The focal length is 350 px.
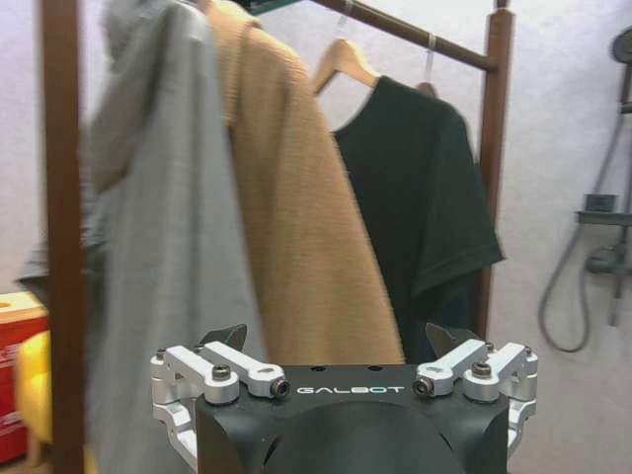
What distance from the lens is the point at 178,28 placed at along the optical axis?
1.008 ft

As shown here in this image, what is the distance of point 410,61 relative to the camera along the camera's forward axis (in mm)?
1417

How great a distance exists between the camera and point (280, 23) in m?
1.679

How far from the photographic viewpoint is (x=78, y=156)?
0.417m

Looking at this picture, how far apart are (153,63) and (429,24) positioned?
4.527ft

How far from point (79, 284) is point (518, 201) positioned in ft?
4.527

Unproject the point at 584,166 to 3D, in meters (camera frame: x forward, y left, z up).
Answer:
(1.163, -0.949, 0.245)

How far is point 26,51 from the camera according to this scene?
1.326 metres

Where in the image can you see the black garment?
(415, 198)

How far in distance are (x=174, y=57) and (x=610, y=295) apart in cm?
144.7

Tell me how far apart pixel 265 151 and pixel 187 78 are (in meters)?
0.097

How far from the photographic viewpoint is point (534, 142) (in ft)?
4.057

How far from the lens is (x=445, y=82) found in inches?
54.14

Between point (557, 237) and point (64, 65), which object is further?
point (557, 237)

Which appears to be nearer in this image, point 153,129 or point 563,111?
point 153,129

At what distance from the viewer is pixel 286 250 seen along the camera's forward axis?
339mm

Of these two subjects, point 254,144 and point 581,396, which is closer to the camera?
point 254,144

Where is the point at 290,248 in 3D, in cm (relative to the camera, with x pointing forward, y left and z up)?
(33.7, 1.5, -1.0)
